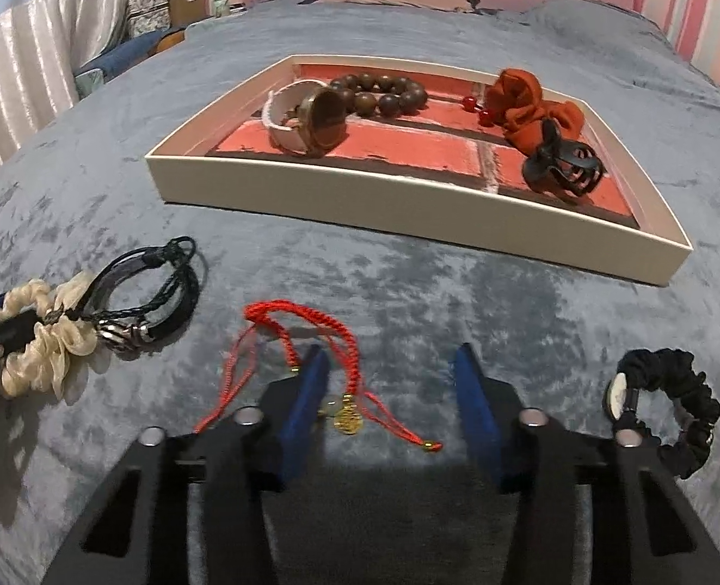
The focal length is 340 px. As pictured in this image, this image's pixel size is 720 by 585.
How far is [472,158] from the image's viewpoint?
0.717 ft

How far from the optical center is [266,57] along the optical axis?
1.373 feet

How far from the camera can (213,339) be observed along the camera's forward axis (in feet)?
0.426

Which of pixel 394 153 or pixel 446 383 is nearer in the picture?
pixel 446 383

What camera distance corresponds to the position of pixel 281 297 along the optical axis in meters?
0.143

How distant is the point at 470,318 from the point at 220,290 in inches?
4.38

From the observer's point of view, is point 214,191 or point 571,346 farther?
point 214,191

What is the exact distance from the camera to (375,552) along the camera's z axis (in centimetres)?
8.3

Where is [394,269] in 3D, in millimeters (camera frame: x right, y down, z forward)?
(16, -10, 152)

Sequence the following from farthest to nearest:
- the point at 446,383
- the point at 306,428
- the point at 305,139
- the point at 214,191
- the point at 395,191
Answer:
1. the point at 305,139
2. the point at 214,191
3. the point at 395,191
4. the point at 446,383
5. the point at 306,428

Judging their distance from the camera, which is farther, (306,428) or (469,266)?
(469,266)

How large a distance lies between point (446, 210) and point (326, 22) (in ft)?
2.625

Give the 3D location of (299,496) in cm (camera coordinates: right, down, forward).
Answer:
(-2.1, 6.7, 9.5)

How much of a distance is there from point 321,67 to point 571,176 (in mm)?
281

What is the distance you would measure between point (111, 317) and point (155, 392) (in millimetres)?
39

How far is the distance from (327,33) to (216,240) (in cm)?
61.8

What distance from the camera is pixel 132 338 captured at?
118mm

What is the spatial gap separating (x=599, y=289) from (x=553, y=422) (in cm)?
11.5

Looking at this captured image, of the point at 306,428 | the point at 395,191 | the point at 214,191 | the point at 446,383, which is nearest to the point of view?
the point at 306,428

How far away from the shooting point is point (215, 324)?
13.4 centimetres

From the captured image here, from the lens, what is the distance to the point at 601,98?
1.264 feet

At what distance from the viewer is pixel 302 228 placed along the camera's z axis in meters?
0.169

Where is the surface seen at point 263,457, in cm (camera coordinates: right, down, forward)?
(-2.3, 3.8, 6.9)
